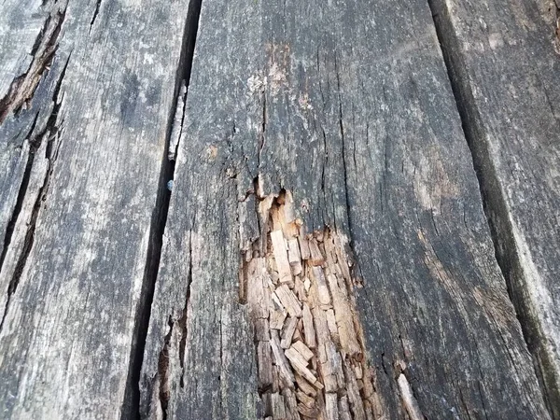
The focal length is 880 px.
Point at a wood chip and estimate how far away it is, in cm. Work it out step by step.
Pixel: (281, 358)
Opposite edges: (271, 330), (292, 385)
Span in the image = √((292 − 271)² + (385 − 330)²) = 59 px
Actual span ≈ 2.4 cm
Distance = focal length × actual span ÷ span in the image = 880 × 2.4 ÷ 59 = 35.8 cm
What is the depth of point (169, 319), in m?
0.364
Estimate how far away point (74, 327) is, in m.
0.364
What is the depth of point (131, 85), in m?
0.434
